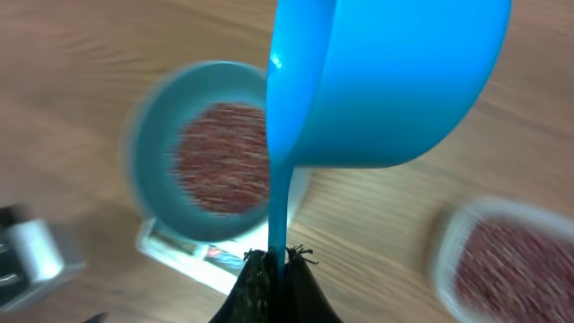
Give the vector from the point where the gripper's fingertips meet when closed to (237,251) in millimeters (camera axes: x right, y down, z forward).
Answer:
(-53, 69, 235)

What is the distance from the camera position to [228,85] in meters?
0.303

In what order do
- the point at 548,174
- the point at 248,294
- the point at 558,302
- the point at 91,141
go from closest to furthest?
the point at 248,294, the point at 558,302, the point at 548,174, the point at 91,141

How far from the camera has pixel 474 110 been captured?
339mm

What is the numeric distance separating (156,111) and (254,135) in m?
0.100

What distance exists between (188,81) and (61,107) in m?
0.247

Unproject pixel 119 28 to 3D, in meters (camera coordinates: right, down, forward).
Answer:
(-0.234, -0.188, 0.410)

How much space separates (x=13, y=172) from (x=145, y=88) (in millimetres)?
217

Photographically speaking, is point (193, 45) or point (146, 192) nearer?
point (146, 192)

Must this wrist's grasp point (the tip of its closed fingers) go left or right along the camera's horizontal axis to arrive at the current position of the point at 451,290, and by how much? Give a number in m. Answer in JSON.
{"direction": "right", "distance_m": 0.146}

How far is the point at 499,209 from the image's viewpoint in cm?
25.5

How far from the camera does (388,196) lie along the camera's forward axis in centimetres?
33.8

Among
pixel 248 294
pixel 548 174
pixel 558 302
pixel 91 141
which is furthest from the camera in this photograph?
pixel 91 141

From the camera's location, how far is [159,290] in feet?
1.160

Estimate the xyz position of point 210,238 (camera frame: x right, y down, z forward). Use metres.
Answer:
(-0.067, 0.071, 0.263)

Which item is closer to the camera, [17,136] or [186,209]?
[186,209]

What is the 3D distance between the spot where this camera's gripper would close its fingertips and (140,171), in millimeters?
229

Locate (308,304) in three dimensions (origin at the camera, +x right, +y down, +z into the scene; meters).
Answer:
(0.005, 0.030, 0.060)

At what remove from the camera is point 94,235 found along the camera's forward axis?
0.372 metres

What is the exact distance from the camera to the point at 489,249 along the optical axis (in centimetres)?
26.9

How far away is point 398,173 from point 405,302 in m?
0.144

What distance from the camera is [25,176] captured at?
0.394m

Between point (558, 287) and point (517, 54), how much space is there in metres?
0.257

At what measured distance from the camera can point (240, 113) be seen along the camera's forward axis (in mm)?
316

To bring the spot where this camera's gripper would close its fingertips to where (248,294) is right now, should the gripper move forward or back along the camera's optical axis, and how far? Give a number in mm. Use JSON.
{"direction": "back", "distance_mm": 31}

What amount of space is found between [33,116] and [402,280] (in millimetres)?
529

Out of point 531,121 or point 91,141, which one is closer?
point 531,121
